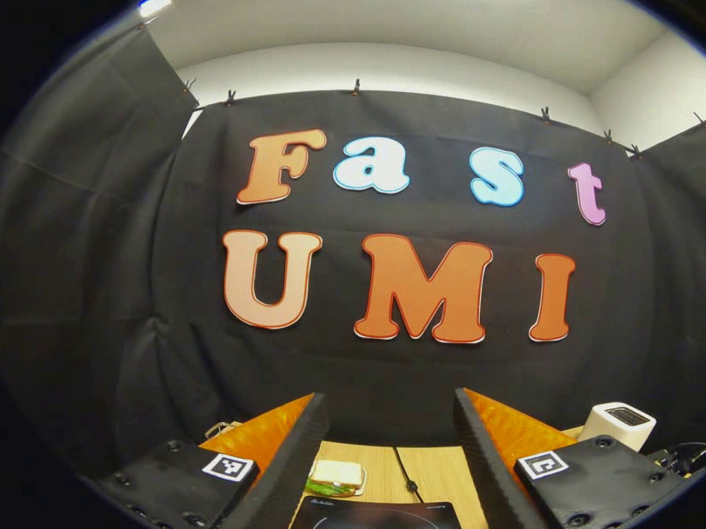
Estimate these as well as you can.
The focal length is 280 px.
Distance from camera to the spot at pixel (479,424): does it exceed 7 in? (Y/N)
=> N.
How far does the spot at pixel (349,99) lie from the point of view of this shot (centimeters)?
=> Approximately 88.8 cm.
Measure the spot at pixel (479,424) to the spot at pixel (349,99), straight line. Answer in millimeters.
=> Approximately 1127 mm.
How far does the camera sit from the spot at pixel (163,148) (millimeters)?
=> Approximately 791 mm.
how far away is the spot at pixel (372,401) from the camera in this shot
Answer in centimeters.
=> Approximately 68.9 cm.
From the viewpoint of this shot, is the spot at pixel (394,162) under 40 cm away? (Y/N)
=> N.
